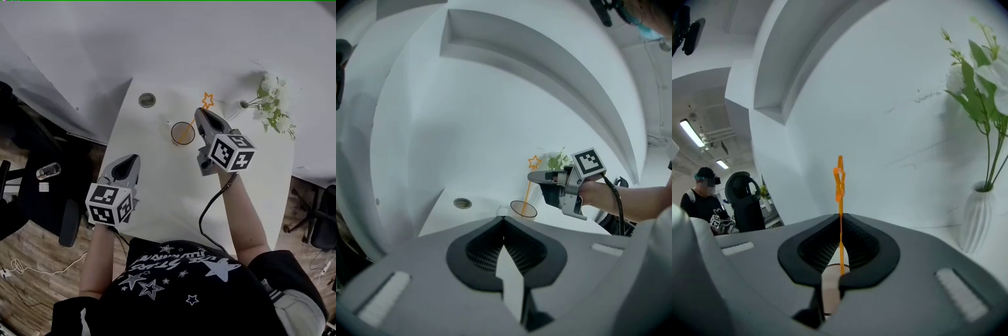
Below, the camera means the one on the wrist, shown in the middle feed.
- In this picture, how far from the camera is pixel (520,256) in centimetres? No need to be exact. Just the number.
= 7
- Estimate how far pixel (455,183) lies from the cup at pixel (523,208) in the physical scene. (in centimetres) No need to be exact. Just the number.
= 30
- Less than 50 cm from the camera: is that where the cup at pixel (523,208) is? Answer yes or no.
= Yes.
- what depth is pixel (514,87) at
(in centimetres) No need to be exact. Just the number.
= 36
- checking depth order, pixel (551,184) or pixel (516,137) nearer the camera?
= pixel (551,184)
